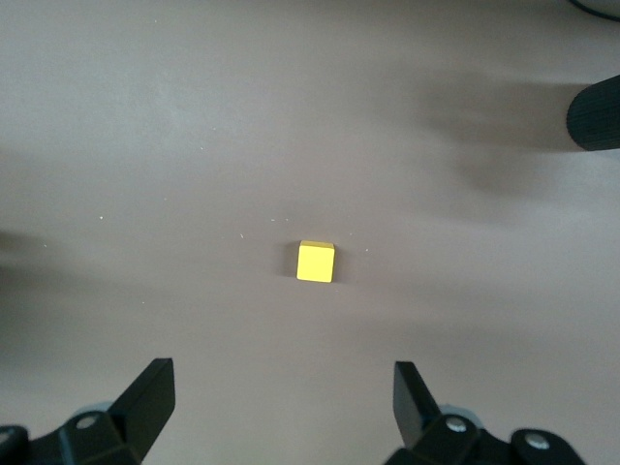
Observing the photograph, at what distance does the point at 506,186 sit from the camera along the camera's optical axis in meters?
0.56

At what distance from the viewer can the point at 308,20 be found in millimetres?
527

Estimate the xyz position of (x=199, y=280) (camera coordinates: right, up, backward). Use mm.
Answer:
(-178, -73, -589)

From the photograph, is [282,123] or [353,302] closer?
[282,123]

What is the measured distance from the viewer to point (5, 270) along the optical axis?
0.59 metres

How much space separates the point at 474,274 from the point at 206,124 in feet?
1.53

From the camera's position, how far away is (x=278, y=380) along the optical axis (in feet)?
2.01

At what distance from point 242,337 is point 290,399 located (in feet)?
0.43

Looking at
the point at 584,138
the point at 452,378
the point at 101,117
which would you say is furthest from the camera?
the point at 452,378

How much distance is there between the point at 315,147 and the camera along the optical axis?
0.55 meters

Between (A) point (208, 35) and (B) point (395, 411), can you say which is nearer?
(B) point (395, 411)

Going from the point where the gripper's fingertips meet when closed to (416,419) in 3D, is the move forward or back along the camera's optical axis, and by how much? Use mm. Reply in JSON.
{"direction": "back", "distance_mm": 47}

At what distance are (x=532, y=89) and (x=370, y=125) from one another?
0.24 m

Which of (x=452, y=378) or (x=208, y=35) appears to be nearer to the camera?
(x=208, y=35)

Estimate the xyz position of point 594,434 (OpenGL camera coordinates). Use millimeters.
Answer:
(468, -333, -619)

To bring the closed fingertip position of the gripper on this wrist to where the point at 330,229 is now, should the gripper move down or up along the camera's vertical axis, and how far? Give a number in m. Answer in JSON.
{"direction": "up", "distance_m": 0.067}

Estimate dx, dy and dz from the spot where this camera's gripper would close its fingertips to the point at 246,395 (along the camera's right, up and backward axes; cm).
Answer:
(-9.8, -20.8, -45.4)

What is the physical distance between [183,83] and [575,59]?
1.848 feet

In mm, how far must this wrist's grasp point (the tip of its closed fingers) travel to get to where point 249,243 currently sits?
426

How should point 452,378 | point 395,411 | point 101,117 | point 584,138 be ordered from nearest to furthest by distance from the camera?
1. point 395,411
2. point 584,138
3. point 101,117
4. point 452,378

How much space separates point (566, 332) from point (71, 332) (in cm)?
79.8

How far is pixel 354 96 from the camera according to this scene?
21.32 inches

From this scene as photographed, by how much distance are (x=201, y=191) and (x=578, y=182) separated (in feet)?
1.86

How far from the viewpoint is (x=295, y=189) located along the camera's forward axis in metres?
0.56

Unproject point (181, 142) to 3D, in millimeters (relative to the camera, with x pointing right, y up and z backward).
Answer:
(-194, 136, -556)

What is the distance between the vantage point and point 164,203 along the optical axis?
0.57m

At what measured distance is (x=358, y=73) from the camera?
53.6 cm
